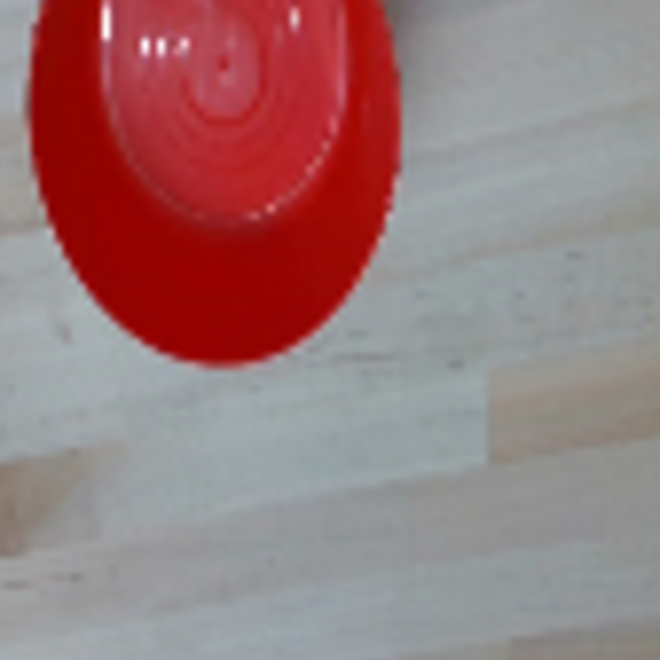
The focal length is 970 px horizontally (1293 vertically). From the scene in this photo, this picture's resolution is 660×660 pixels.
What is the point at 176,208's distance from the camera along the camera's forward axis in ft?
1.162

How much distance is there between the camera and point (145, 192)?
35.0 centimetres

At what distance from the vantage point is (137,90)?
1.123 ft

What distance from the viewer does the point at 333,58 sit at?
1.118 feet

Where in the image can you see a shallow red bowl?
[216, 106]

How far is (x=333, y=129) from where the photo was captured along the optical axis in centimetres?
34.6
